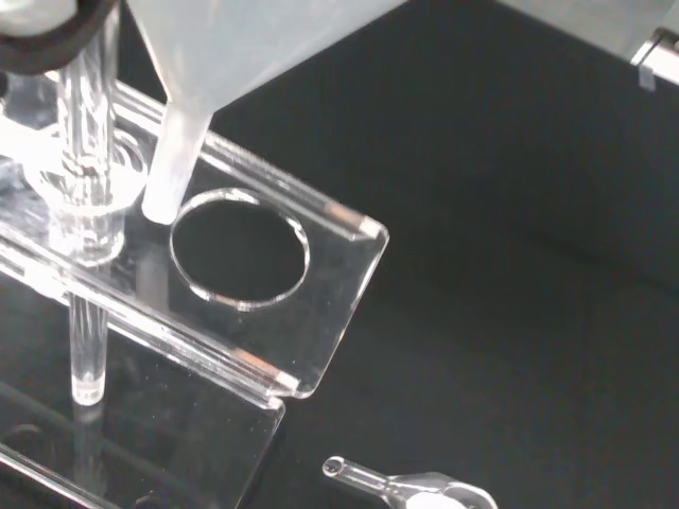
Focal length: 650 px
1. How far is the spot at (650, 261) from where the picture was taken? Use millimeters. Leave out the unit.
561
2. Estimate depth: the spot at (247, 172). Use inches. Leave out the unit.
9.1
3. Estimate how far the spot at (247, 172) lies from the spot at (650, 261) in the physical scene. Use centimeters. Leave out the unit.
44.7
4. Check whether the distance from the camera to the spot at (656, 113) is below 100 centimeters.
yes
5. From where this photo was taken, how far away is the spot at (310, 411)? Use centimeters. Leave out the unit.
38.6
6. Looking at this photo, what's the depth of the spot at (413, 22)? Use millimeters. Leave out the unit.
660
